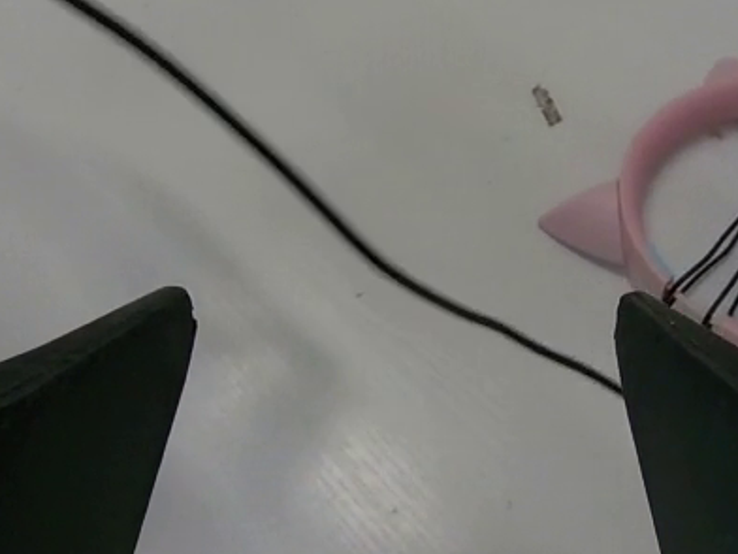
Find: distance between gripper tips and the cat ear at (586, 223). My estimate: 25.4 centimetres.
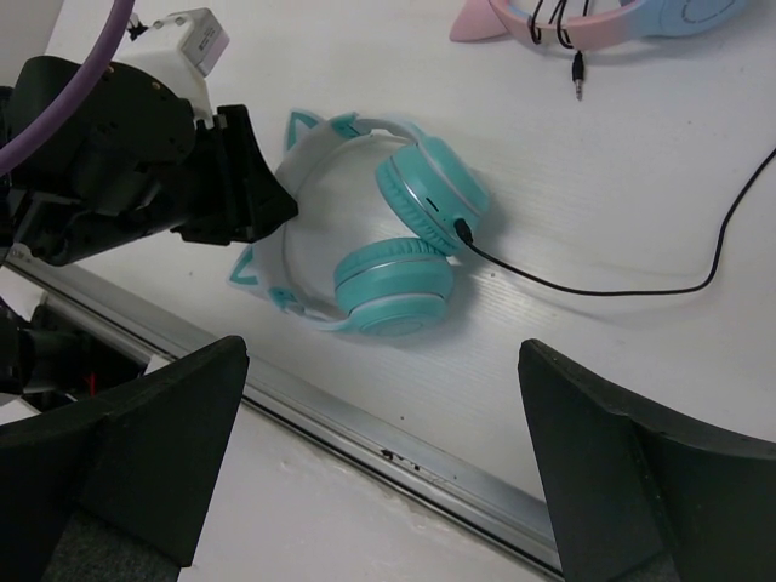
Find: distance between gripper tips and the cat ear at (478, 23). My estimate: 33.3 centimetres.
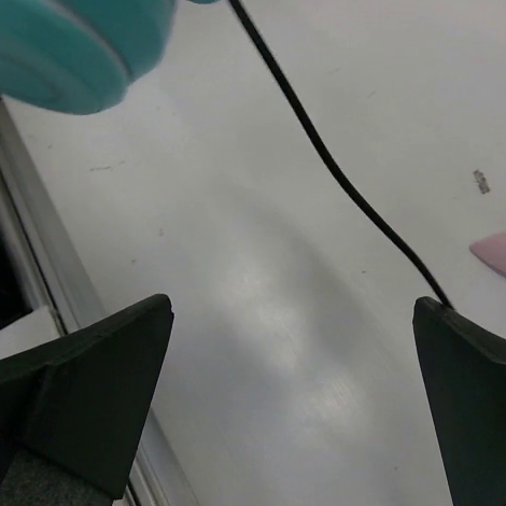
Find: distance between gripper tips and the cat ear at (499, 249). My estimate: 29.7 centimetres.
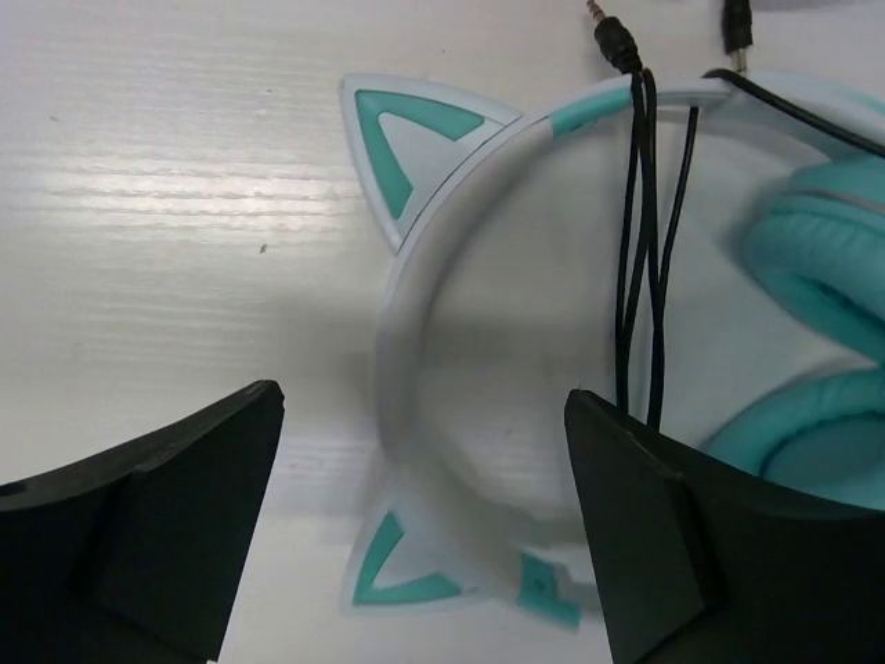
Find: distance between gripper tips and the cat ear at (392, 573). My estimate: 7.1 centimetres.
